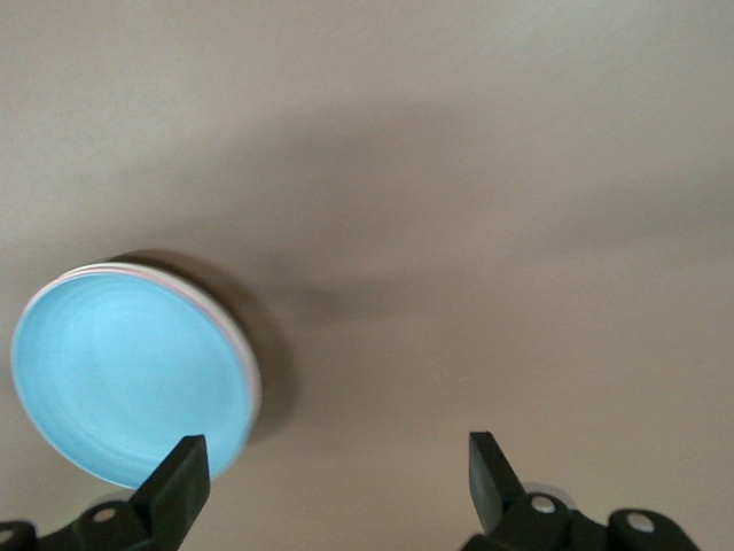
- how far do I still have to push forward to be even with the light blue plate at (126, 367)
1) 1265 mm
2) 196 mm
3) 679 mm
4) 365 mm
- 2) 196 mm
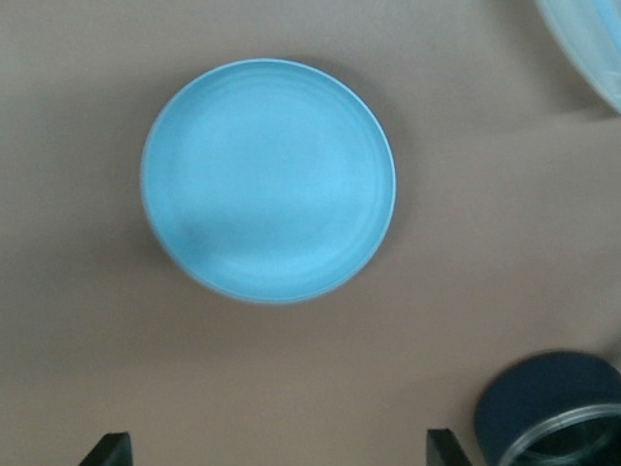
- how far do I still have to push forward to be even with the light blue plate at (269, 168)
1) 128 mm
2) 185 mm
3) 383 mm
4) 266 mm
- 4) 266 mm
